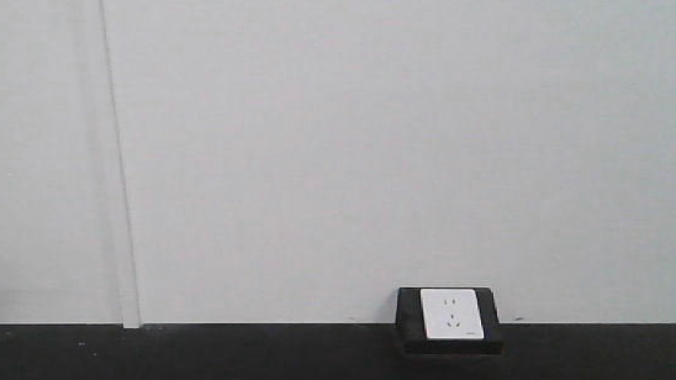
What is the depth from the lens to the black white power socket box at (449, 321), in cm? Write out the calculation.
Opposite edges: (449, 288), (449, 354)
Physical size ≈ 10.6 cm
Size in pixels = 354 - 288 = 66 px
Focal length ≈ 610 px
Distance = focal length * physical size / size in pixels = 610 * 10.6 / 66 = 98.0 cm
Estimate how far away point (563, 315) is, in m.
1.006
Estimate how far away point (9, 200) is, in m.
0.927
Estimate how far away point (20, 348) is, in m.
0.950
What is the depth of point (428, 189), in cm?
90.8
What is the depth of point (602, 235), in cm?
94.2
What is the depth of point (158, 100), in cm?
85.5
